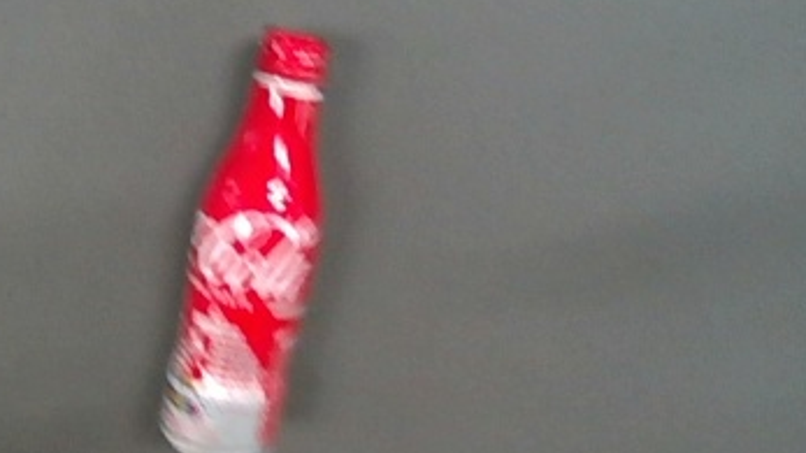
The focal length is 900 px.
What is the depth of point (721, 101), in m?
0.41
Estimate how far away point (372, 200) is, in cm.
41.5
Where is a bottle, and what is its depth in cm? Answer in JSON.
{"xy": [254, 256], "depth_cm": 36.3}
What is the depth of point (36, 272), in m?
0.41
